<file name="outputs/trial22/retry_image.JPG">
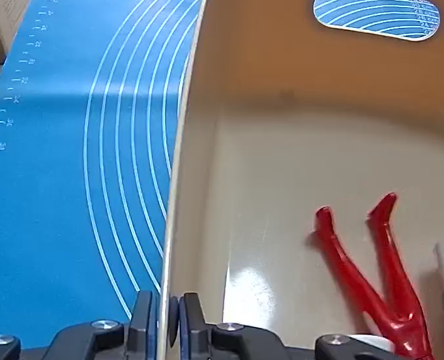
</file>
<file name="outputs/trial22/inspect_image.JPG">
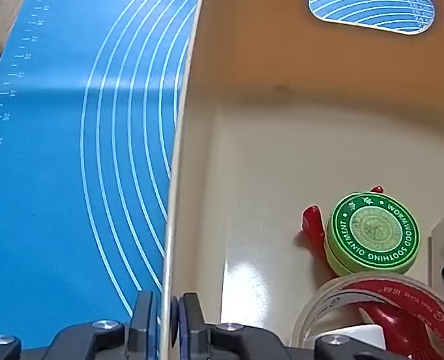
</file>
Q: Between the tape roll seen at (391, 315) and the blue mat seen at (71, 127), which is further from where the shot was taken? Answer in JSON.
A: {"result": "blue mat"}
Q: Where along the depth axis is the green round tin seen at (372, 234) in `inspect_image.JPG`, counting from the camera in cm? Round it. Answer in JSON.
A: {"result_cm": 23}
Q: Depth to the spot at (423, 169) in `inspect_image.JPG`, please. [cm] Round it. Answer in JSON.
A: {"result_cm": 30}
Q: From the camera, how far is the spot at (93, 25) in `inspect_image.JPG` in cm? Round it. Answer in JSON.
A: {"result_cm": 35}
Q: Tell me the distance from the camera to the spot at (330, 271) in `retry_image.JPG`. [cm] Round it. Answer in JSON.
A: {"result_cm": 25}
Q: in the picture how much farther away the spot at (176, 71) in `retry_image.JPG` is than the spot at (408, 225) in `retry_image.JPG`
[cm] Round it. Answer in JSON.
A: {"result_cm": 5}
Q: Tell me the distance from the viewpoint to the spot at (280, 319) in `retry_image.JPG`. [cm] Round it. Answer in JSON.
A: {"result_cm": 24}
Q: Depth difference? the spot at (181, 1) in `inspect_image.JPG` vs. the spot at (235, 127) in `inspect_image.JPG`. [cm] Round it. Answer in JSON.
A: {"result_cm": 7}
